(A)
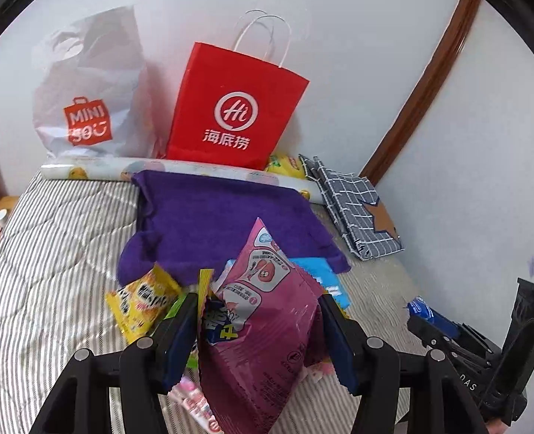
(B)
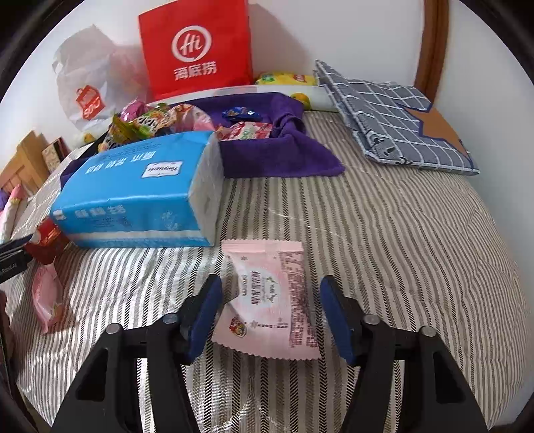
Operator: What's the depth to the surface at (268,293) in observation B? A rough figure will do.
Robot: about 0.12 meters
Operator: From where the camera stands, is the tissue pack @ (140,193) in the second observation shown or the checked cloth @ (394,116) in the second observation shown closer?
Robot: the tissue pack
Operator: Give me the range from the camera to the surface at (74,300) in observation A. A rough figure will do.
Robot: about 0.18 meters
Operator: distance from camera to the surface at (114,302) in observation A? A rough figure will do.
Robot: about 0.20 meters
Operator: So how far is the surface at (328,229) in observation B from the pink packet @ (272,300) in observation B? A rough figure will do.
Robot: about 0.07 meters
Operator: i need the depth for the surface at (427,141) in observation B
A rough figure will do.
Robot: about 0.23 meters
